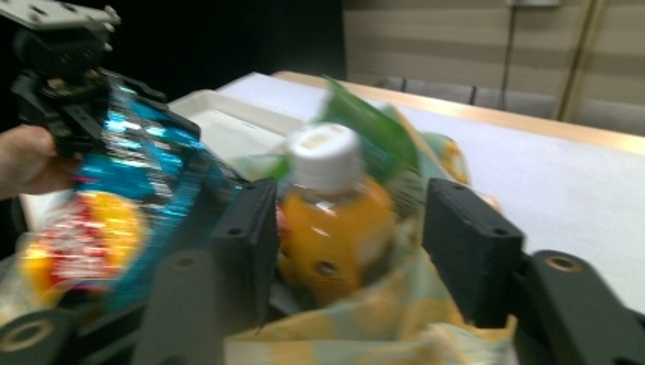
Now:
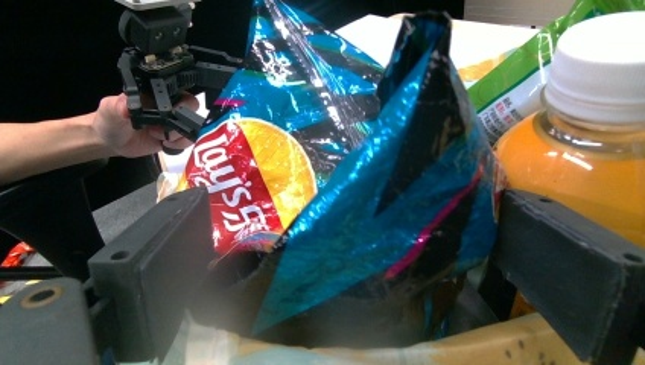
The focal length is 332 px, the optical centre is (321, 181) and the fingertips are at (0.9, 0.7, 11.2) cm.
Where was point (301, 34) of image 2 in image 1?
[143, 127]
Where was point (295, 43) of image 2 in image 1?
[141, 133]
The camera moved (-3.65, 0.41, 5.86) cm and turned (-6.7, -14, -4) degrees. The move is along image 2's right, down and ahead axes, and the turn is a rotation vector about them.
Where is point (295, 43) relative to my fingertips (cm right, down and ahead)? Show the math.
Same point in image 1: (141, 133)
Lens distortion: small
Without the rotation = (141, 133) rotated by (6.7, 14, 4) degrees = (237, 90)
Shift in x = 237 - 295 = -58 px
Pixels from centre = 237 - 321 = -84 px
Depth = (focal length * move right - pixels from centre * move ahead) / shift = (332 * (-3.65) - (-84) * 5.86) / (-58) = (-1211.8 - (-492.24)) / (-58) = -719.56 / (-58) = 12.4 cm
Right of the camera = (x - centre x) * depth / focal length = (295 - 321) * 12.4 / 332 = -1.0 cm
Down from the camera = (y - centre y) * depth / focal length = (43 - 181) * 12.4 / 332 = -5.2 cm
Offset = (right, down, depth) - fingertips = (-1.0, -5.2, 12.4) - (0.9, 0.7, 11.2) = (-1.9, -5.9, 1.2) cm
Between the fingers? no
